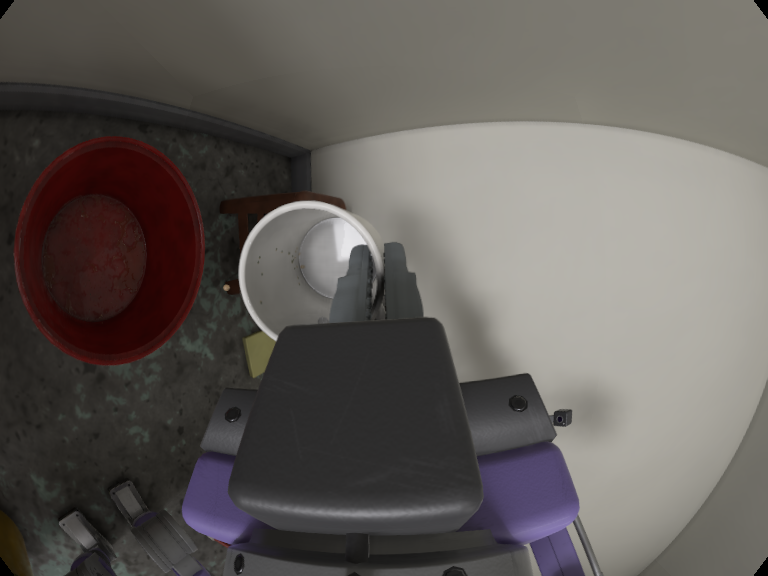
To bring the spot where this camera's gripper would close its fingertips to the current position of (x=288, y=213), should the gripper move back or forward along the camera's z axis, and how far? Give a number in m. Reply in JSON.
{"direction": "back", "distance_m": 0.031}

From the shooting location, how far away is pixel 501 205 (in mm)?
878

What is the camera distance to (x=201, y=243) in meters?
0.513

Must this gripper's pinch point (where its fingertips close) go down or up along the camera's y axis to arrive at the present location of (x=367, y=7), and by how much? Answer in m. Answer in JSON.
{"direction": "up", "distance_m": 0.458}

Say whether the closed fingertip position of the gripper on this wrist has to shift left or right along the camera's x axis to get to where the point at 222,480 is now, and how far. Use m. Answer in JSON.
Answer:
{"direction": "left", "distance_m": 0.030}

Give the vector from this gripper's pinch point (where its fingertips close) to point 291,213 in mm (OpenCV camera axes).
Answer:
(-45, -20, -28)

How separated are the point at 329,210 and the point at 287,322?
2.95 inches

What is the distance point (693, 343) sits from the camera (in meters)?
0.637

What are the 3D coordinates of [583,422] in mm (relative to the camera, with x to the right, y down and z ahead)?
(826, 557, 872)

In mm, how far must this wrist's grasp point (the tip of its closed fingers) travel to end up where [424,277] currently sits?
868

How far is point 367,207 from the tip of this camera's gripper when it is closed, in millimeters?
934

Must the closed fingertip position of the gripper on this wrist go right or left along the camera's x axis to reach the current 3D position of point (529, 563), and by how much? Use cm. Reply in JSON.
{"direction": "right", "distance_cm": 3.0}

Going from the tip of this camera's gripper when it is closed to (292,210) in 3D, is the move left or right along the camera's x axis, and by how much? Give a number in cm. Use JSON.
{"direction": "left", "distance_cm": 4.2}

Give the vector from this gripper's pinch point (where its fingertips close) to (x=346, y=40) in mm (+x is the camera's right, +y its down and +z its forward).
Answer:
(-71, -472, 238)

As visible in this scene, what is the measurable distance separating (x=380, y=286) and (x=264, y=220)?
68 millimetres

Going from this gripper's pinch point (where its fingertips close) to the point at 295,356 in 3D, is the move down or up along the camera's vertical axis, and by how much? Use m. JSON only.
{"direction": "down", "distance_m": 0.030}

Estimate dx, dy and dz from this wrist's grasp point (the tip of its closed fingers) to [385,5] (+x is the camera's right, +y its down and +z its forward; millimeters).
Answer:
(6, -459, 139)

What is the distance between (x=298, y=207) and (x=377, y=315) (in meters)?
0.071

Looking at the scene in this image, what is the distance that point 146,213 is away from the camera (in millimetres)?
507

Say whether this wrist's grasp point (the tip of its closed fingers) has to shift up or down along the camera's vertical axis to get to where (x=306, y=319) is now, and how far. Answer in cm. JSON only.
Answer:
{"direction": "down", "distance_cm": 4.0}
